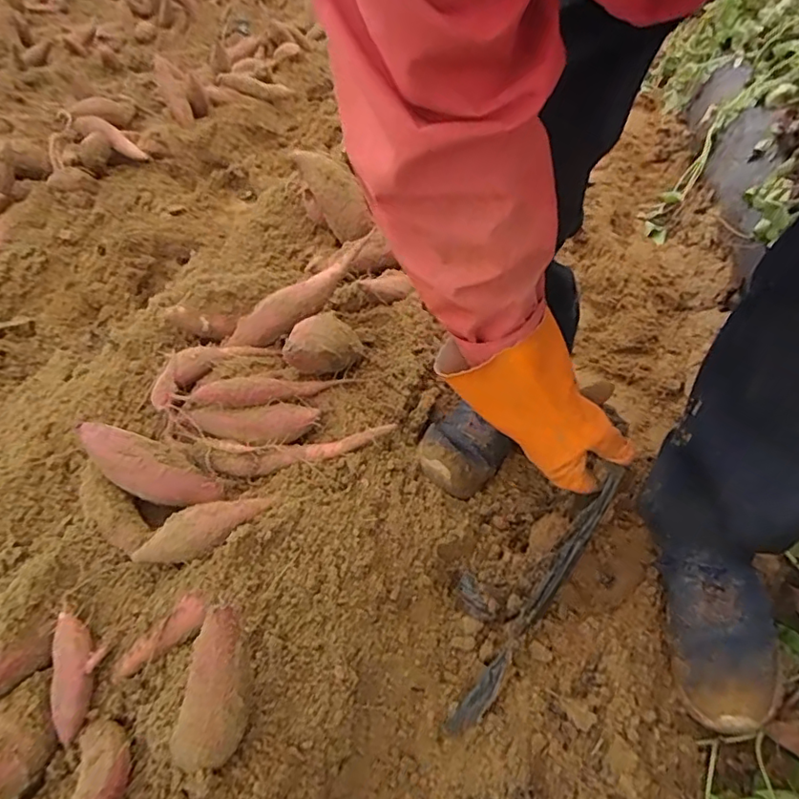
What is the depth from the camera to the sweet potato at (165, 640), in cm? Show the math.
Edge pixels: (116, 679), (204, 597)
Actual size across the line of sight ≈ 11.1 cm
Size in pixels = √((204 - 116)² + (679 - 597)²) = 120 px
Focal length ≈ 570 px
Depth = focal length × actual size / size in pixels = 570 × 11.1 / 120 = 52.7 cm
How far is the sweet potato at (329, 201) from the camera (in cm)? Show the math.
Edge pixels: (309, 150), (357, 239)
Actual size across the line of sight ≈ 17.8 cm
Size in pixels = √((357 - 309)² + (239 - 150)²) = 101 px
Depth = focal length × actual size / size in pixels = 570 × 17.8 / 101 = 100.5 cm
